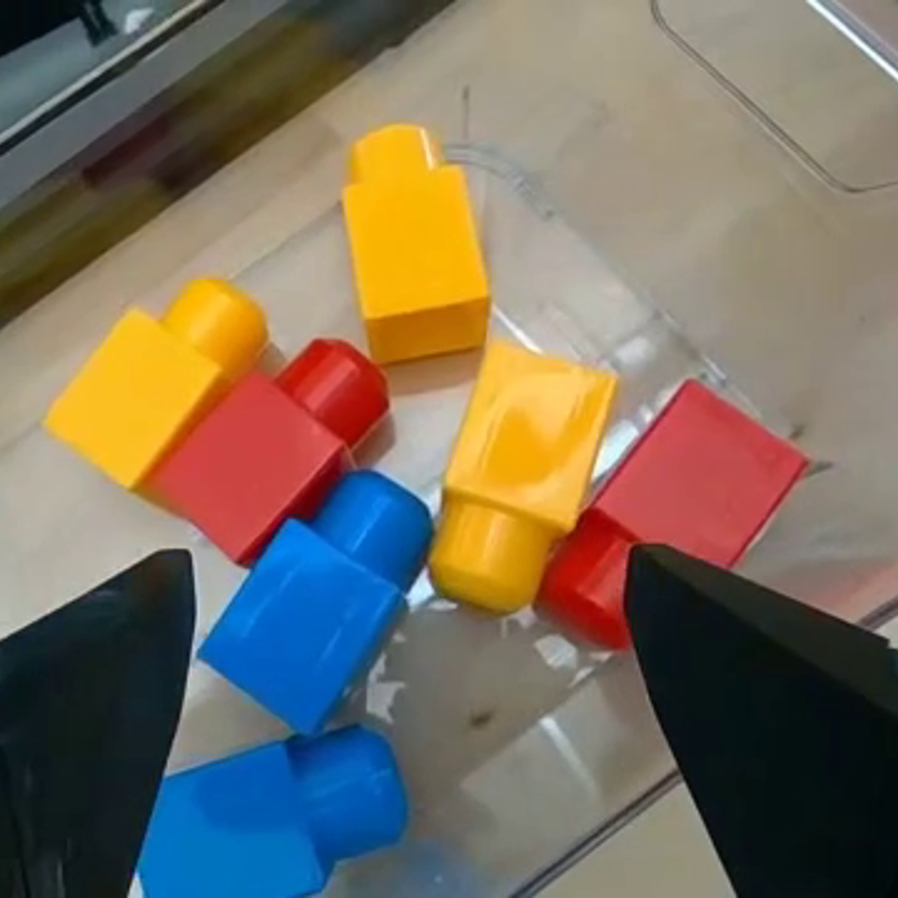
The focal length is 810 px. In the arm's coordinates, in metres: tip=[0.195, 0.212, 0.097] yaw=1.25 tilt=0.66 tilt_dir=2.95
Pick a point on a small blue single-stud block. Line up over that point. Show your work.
Small blue single-stud block: pixel (295, 637)
Going straight down, the gripper lands at: (414, 653)
Offset right in the image ≈ -0.026 m
Offset up in the image ≈ 0.001 m
Image right, in the arm's axes = (cos(yaw), sin(yaw)) = (cos(1.25), sin(1.25)) = (0.315, 0.949)
Image up, in the arm's axes = (-sin(yaw), cos(yaw)) = (-0.949, 0.315)
Move = offset right × image right + offset up × image up = -0.026 × (0.315, 0.949) + 0.001 × (-0.949, 0.315) = (-0.009, -0.024) m
Goal = tip + move = (0.195, 0.212) + (-0.009, -0.024) = (0.186, 0.188) m
Length of the move = √((-0.009)² + (-0.024)²) = 0.026 m
Lined up to begin with (within 0.02 m)? 0.026 ≥ 0.02, so no
